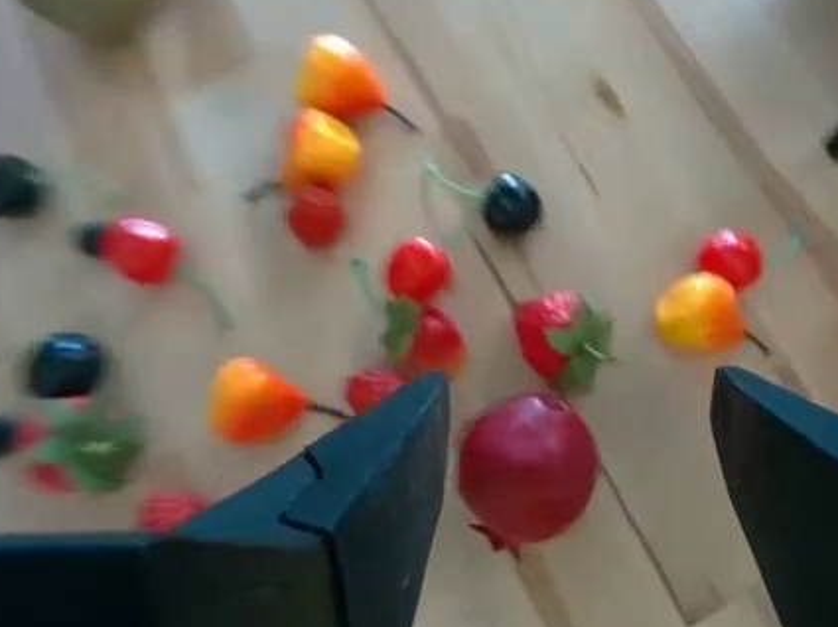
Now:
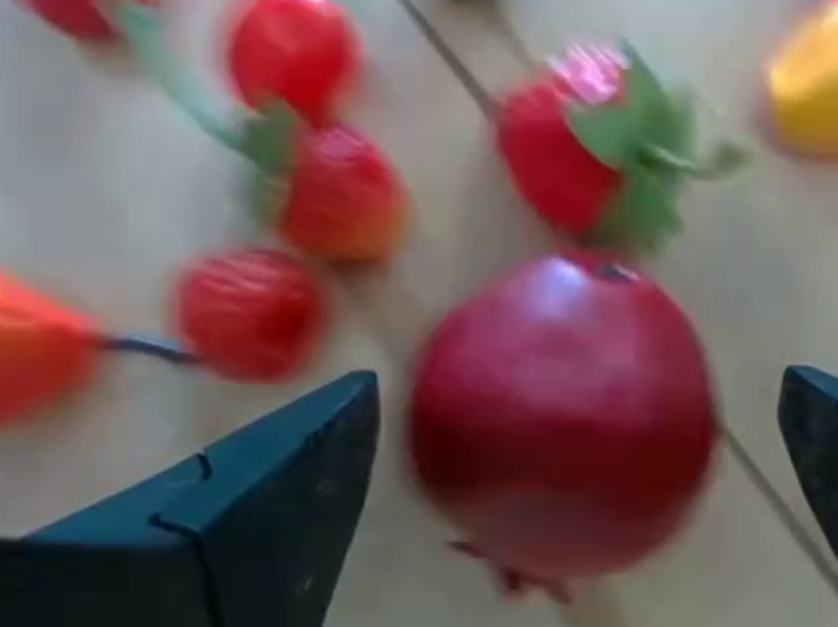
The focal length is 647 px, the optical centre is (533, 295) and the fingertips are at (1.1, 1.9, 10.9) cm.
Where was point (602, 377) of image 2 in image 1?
[546, 451]
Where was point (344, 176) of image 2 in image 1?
[437, 338]
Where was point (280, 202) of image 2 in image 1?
[404, 347]
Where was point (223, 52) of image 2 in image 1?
[384, 269]
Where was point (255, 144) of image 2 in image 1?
[395, 318]
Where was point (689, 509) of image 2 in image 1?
[580, 512]
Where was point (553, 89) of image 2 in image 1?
[541, 312]
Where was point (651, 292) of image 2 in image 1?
[572, 416]
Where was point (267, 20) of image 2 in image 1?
[408, 259]
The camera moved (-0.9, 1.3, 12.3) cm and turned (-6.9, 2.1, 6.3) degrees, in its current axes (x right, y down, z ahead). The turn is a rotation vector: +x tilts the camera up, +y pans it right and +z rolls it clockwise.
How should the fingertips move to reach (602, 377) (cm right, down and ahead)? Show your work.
Same point in image 1: (546, 451)
Lens distortion: small
Corrected for the turn = (546, 451) rotated by (6.9, -2.1, -6.3) degrees = (535, 370)
Parallax in x = 535 - 602 = -67 px
Pixels from centre = 535 - 533 = 2 px
Depth = (focal length · move right - pixels from centre · move ahead) / parallax = (647 · (-0.9) - 2 · 12.3) / (-67) = (-582.3 - 24.6) / (-67) = -606.9 / (-67) = 9.1 cm
Right of the camera = (x - centre x) · depth / focal length = (602 - 533) · 9.1 / 647 = 1.0 cm
Down from the camera = (y - centre y) · depth / focal length = (377 - 295) · 9.1 / 647 = 1.2 cm
From the fingertips = (right, down, depth) - fingertips = (1.0, 1.2, 9.1) - (1.1, 1.9, 10.9) = (-0.1, -0.7, -1.8) cm
Between the fingers? maybe
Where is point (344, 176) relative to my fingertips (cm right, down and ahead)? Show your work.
Same point in image 1: (437, 338)
Lens distortion: small
Corrected for the turn = (437, 338) rotated by (6.9, -2.1, -6.3) degrees = (414, 272)
Parallax in y = 272 - 176 = 96 px
Pixels from centre = 272 - 295 = -23 px
Depth = (focal length · move down - pixels from centre · move ahead) / parallax = (647 · 1.3 - (-23) · 12.3) / 96 = (841.1 - (-282.9)) / 96 = 1124 / 96 = 11.7 cm
Right of the camera = (x - centre x) · depth / focal length = (344 - 533) · 11.7 / 647 = -3.4 cm
Down from the camera = (y - centre y) · depth / focal length = (176 - 295) · 11.7 / 647 = -2.2 cm
From the fingertips = (right, down, depth) - fingertips = (-3.4, -2.2, 11.7) - (1.1, 1.9, 10.9) = (-4.5, -4.1, 0.8) cm
Between the fingers? no
